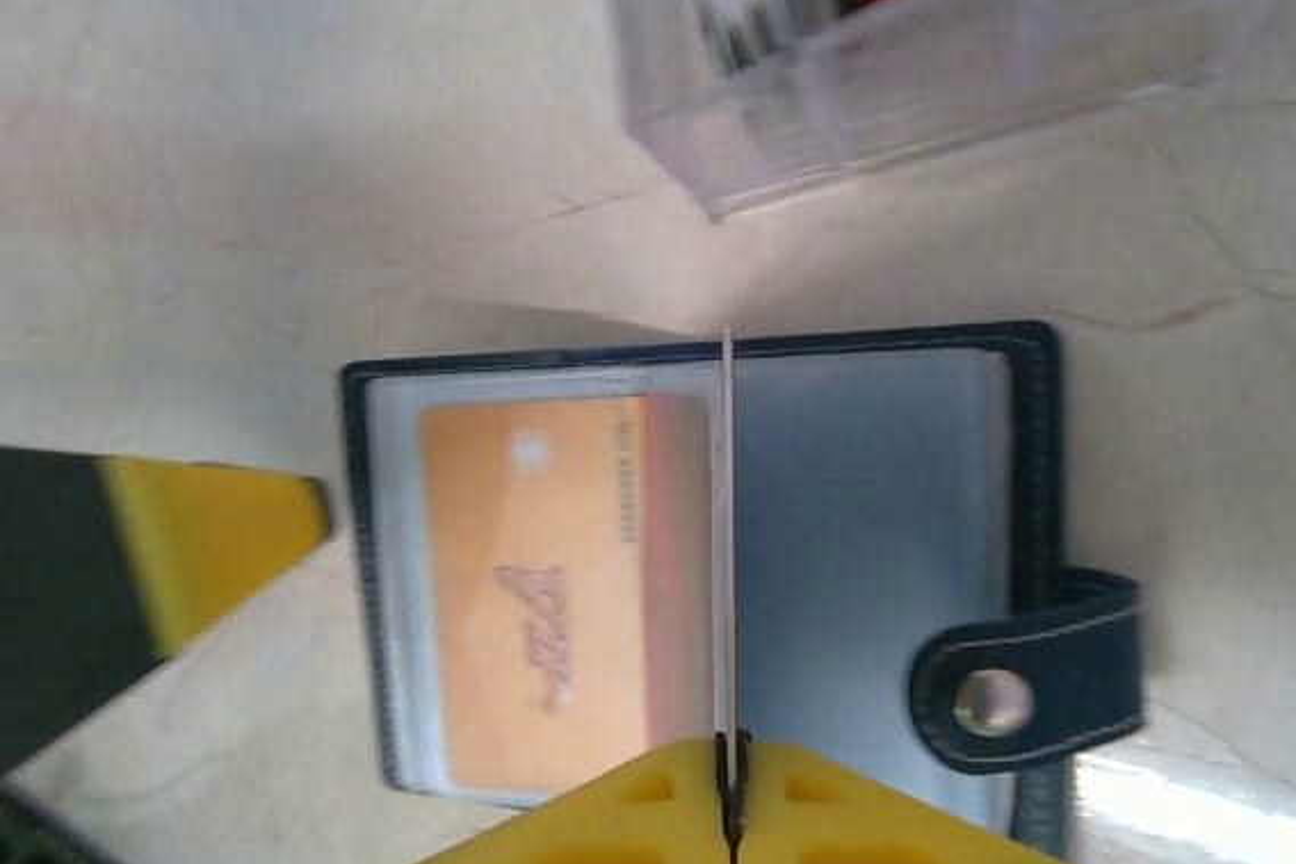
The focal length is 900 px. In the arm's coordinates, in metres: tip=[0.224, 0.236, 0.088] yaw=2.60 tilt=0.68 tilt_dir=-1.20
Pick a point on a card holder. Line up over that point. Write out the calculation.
Card holder: pixel (870, 520)
Spot straight below the gripper: (900, 676)
Gap right in the image ≈ -0.015 m
Gap up in the image ≈ 0.019 m
Image right, in the arm's axes = (cos(yaw), sin(yaw)) = (cos(2.60), sin(2.60)) = (-0.857, 0.516)
Image up, in the arm's axes = (-sin(yaw), cos(yaw)) = (-0.516, -0.857)
Move = gap right × image right + gap up × image up = -0.015 × (-0.857, 0.516) + 0.019 × (-0.516, -0.857) = (0.003, -0.024) m
Target = tip + move = (0.224, 0.236) + (0.003, -0.024) = (0.227, 0.212) m
Length of the move = √(0.003² + (-0.024)²) = 0.024 m
Lined up before the move (within 0.02 m)? 0.024 ≥ 0.02, so no
